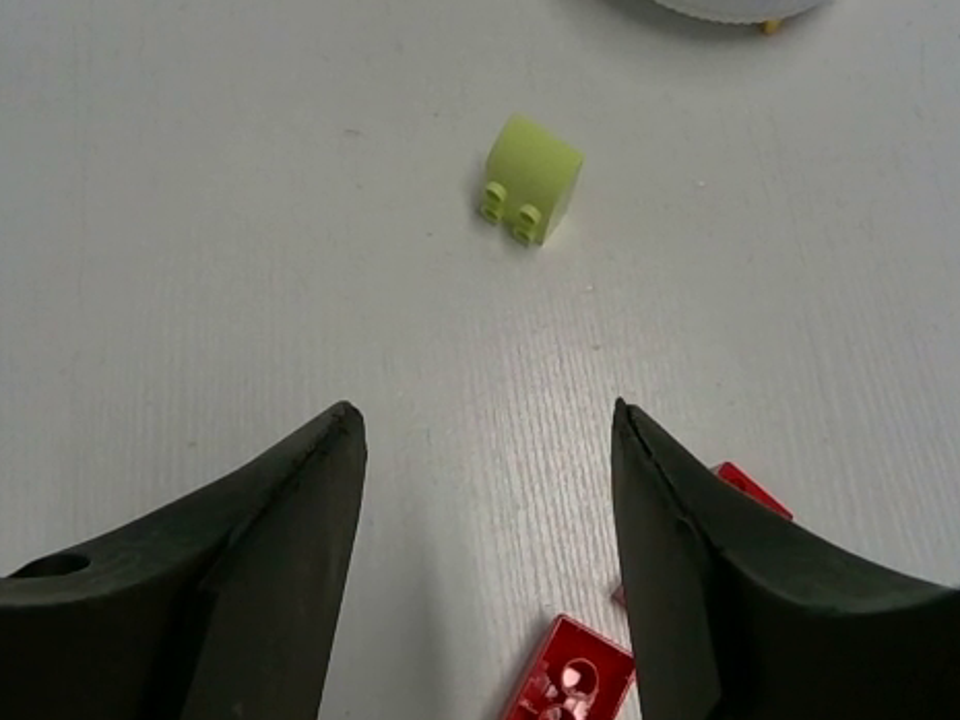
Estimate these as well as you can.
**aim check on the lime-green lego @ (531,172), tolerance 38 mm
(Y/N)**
N

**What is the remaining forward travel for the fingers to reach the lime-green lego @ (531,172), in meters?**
0.157 m

